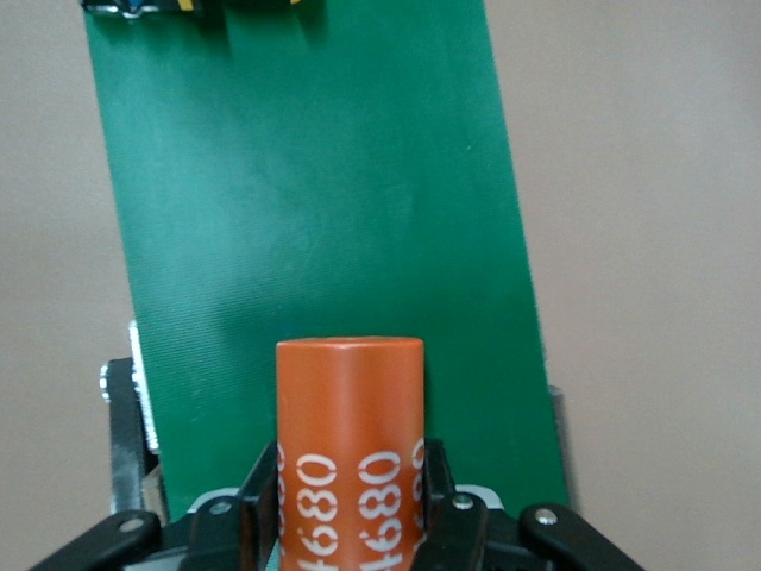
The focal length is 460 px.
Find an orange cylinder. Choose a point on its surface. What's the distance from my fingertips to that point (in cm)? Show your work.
Where the fingertips would meet: pixel (355, 465), depth ≈ 16.4 cm
Orange cylinder: pixel (352, 452), depth ≈ 11.6 cm
Ahead = object depth − fingertip depth = 11.6 − 16.4 = -4.8 cm
Right of the fingertips ≈ 0.2 cm
Down from the fingertips ≈ -2.1 cm
Distance = √(ahead² + right² + down²) = √((-4.8)² + 0.2² + (-2.1)²) = 5.2 cm
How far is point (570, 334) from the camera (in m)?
0.262
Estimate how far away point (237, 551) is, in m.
0.091
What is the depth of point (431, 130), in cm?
18.0
